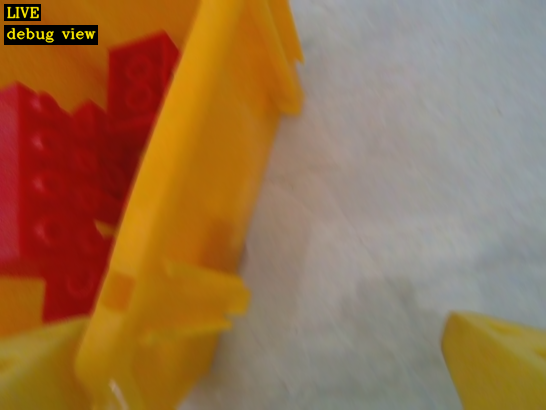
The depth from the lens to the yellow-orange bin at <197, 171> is 93 mm.
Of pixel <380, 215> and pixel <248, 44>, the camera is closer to pixel <248, 44>.
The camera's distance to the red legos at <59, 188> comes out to 110 mm.
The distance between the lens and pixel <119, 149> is 158 mm.
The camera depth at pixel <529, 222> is 119 mm.
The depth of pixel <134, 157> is 167 mm.
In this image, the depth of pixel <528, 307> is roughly 112 mm.
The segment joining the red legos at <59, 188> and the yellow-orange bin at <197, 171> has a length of 53 mm.
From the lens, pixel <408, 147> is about 138 mm away.
